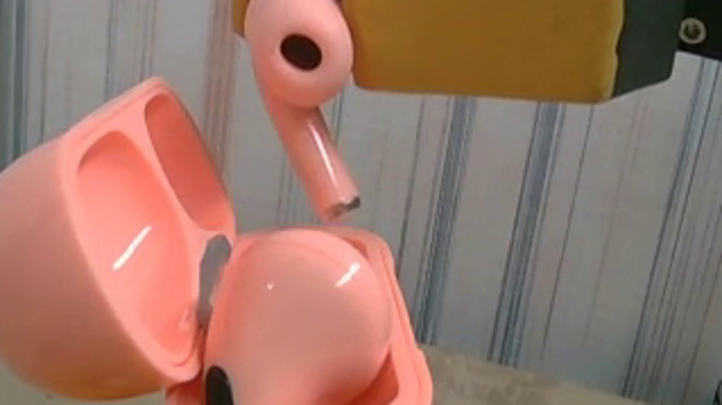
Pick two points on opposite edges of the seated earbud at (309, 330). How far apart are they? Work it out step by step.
True span: about 1.4 cm
Edge pixels: (209, 330), (390, 330)
Span in the image = 390 - 209 = 181 px
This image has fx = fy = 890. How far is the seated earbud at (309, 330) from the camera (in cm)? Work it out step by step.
Depth = focal length * true span / span in the image = 890 * 1.4 / 181 = 6.9 cm
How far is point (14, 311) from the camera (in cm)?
6.6
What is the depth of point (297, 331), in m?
0.068
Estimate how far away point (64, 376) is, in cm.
6.8
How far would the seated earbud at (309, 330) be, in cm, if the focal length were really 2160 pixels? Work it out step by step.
Depth = focal length * true span / span in the image = 2160 * 1.4 / 181 = 16.7 cm
